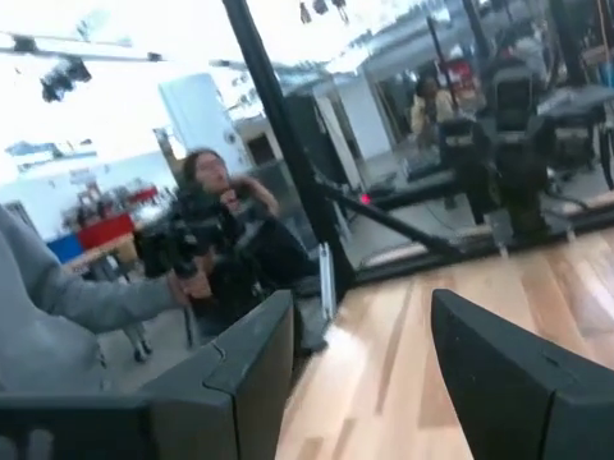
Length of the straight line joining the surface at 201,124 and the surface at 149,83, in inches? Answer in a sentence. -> Going straight from the surface at 201,124 to the surface at 149,83 covers 28.9 in.
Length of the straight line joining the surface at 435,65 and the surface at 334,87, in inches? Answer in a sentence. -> Going straight from the surface at 435,65 to the surface at 334,87 covers 42.3 in.
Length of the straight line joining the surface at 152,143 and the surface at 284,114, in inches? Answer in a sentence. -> Going straight from the surface at 152,143 to the surface at 284,114 covers 159.4 in.
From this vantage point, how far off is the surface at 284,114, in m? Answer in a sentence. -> From the lens, the surface at 284,114 is about 0.769 m away.
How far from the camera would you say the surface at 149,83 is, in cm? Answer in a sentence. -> Measured from the camera, the surface at 149,83 is 429.9 cm away.
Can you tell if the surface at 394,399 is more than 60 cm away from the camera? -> no
